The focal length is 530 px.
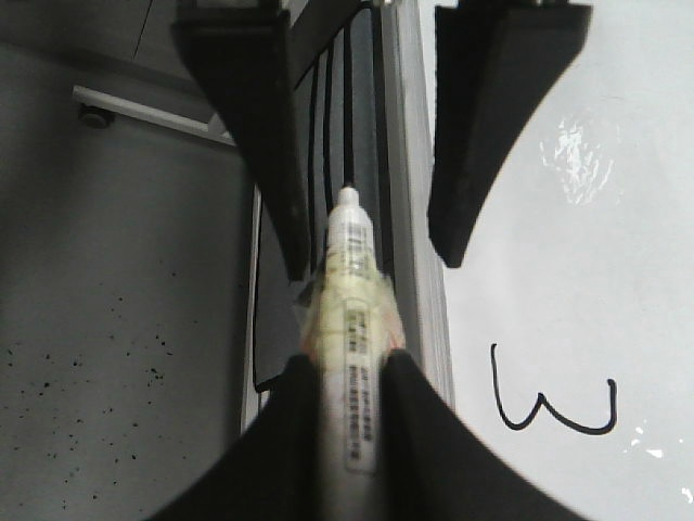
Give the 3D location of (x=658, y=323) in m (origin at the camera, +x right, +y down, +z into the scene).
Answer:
(0.168, 0.041, 0.293)

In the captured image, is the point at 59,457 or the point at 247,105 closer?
the point at 247,105

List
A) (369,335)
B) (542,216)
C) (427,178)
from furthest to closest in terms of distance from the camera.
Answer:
(427,178), (542,216), (369,335)

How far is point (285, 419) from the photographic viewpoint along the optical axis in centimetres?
8.6

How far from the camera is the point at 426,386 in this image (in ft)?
0.317

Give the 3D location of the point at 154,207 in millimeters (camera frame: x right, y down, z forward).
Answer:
(-414, -86, 1121)

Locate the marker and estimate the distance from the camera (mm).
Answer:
[352,315], 118 mm

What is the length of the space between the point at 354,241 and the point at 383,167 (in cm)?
36.2

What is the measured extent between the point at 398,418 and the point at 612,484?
0.804ft

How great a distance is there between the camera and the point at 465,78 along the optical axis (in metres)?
0.127

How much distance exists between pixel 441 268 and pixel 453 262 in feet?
0.713

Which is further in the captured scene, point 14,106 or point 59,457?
point 14,106

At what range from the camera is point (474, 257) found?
354mm

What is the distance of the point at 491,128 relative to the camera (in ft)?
0.409

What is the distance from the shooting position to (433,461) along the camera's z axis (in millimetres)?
74

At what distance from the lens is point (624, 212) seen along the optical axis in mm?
322

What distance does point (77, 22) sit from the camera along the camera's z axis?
1002mm

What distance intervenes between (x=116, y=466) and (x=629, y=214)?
3.040ft
